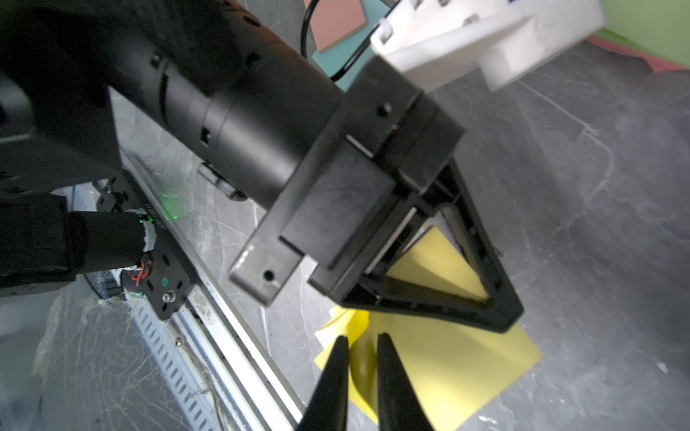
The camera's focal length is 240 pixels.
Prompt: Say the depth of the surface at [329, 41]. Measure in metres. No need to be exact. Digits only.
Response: 0.23

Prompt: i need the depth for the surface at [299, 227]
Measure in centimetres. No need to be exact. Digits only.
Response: 7

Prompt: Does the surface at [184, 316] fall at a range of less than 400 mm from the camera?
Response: yes

